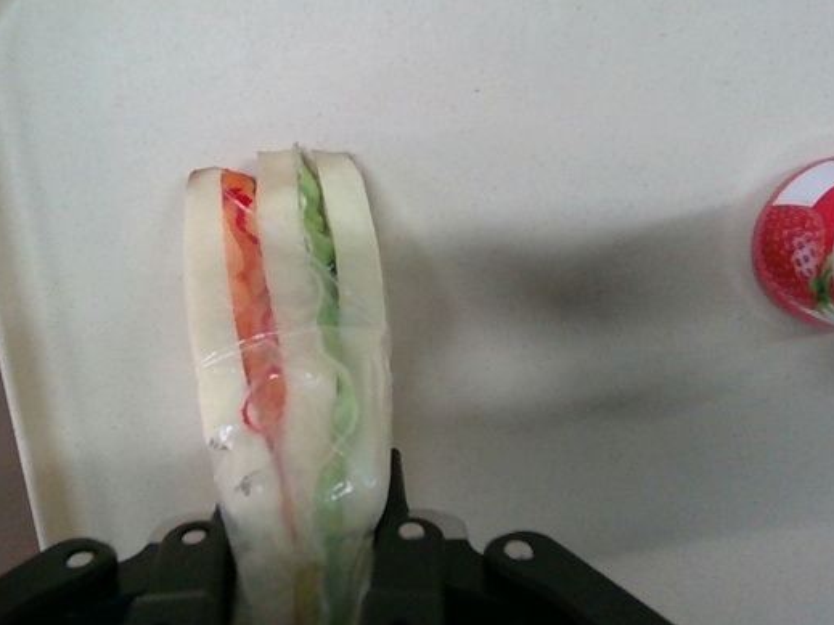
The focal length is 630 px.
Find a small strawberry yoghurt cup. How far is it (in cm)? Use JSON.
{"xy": [815, 245], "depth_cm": 15.5}
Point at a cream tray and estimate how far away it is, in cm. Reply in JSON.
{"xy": [564, 69], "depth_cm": 17.8}
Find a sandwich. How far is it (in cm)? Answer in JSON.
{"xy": [293, 341], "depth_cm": 14.9}
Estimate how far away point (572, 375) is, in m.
0.191
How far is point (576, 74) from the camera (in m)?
0.178
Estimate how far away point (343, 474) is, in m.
0.132
